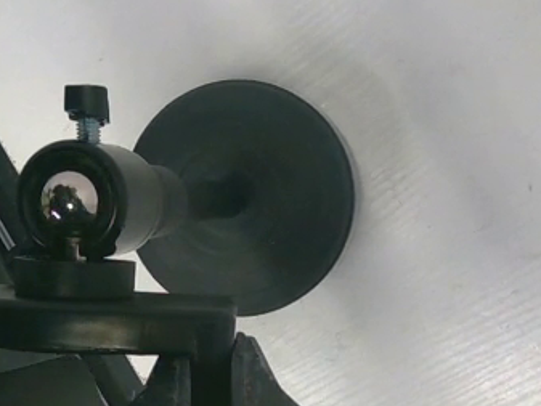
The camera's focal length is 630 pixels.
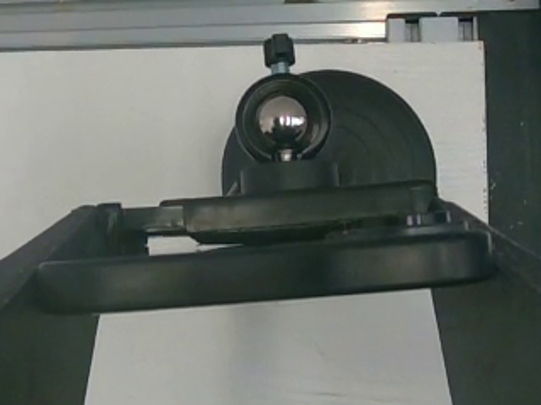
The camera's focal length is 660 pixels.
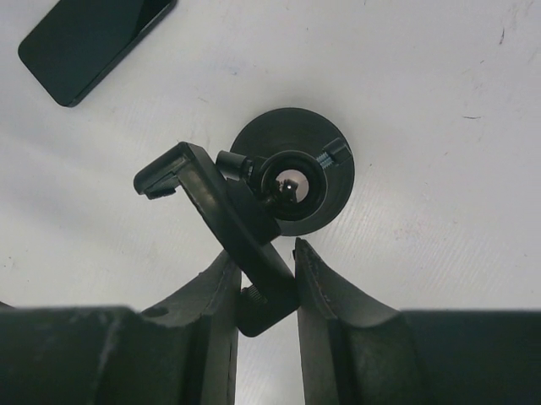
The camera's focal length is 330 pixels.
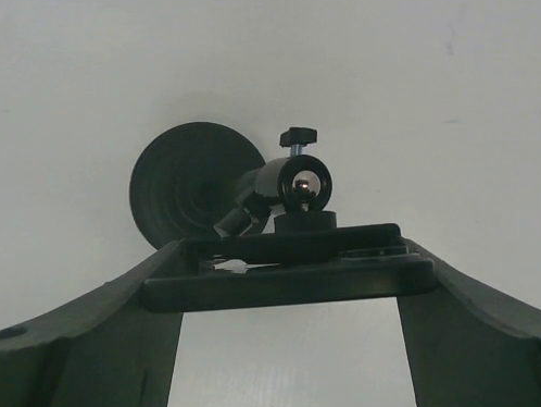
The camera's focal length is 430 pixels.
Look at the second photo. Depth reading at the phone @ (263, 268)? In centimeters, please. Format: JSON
{"value_cm": 10.7}
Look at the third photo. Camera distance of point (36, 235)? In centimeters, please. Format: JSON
{"value_cm": 32.1}
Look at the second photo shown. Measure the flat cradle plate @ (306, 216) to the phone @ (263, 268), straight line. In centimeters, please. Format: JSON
{"value_cm": 3.3}
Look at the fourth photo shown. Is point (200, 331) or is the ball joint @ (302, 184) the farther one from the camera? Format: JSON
{"value": "point (200, 331)"}
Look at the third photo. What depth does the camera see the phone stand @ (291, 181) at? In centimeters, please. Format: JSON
{"value_cm": 12.1}
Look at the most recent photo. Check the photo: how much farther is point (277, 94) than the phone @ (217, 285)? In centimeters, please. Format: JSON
{"value_cm": 26.5}
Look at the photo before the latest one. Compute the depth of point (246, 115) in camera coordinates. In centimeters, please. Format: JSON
{"value_cm": 29.2}
